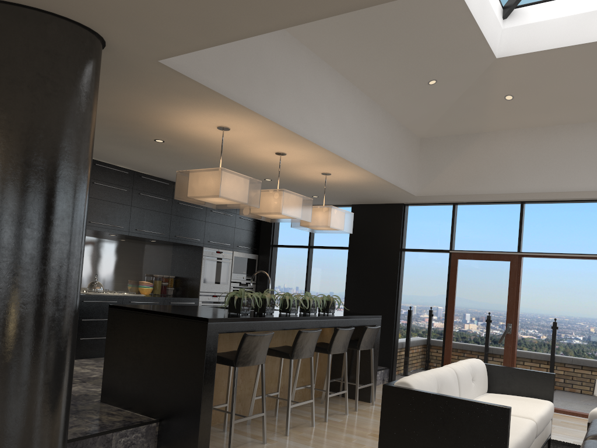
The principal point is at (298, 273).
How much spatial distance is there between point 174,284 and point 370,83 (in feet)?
15.1

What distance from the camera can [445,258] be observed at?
755 centimetres

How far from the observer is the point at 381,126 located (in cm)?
616

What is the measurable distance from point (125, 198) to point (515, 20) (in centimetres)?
506

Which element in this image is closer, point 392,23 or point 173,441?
point 173,441

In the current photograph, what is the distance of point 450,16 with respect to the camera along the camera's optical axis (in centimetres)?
463

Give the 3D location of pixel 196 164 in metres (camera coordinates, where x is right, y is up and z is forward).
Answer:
(-1.25, 1.33, 6.28)

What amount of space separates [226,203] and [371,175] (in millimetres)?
2122

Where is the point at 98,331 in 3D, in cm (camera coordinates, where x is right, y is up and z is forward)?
(-258, -75, 662)

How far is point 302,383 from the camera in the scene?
19.9 ft

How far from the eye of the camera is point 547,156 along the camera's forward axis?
6309 millimetres

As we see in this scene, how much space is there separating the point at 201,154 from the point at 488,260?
162 inches

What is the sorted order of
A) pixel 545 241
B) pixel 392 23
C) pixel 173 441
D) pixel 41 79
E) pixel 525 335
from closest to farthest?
pixel 41 79
pixel 173 441
pixel 392 23
pixel 545 241
pixel 525 335

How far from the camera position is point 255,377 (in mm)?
4919

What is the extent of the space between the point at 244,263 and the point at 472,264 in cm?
382

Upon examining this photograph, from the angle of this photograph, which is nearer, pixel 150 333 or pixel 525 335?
pixel 150 333

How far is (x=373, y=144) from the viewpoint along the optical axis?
6.01 meters

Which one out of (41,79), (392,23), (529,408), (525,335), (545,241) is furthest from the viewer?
(525,335)

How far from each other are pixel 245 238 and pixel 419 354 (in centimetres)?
353

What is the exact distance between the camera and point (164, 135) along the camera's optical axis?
16.7ft

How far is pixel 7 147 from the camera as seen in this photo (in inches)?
107

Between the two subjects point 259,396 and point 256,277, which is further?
point 256,277

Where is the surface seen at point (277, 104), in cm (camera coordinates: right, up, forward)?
(-18, 145, 442)
